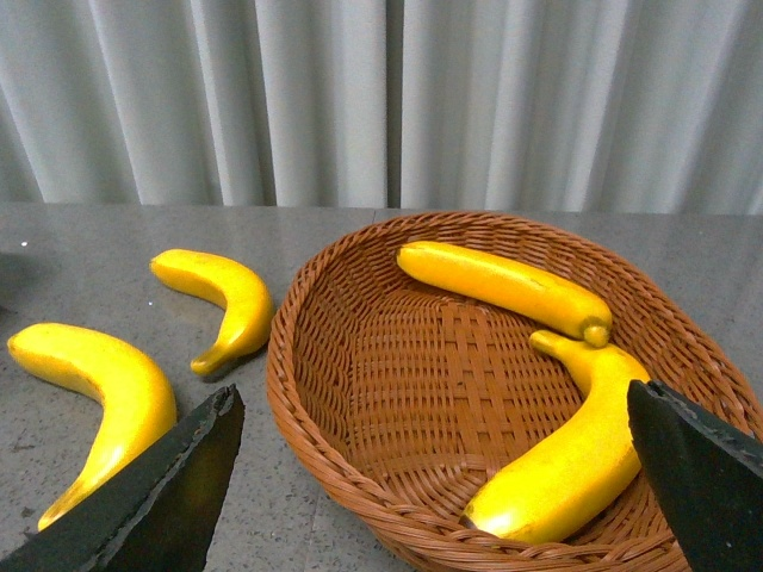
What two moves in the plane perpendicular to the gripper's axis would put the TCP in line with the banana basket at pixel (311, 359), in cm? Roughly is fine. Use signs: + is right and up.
(-5, -12)

